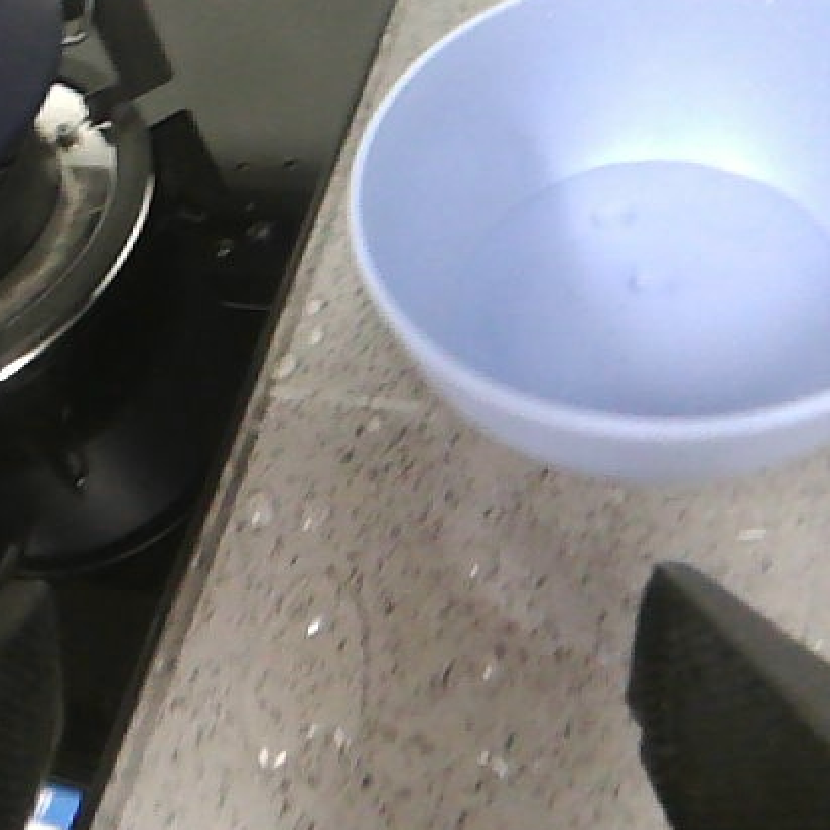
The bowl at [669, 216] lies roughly 214 mm from the fingertips.
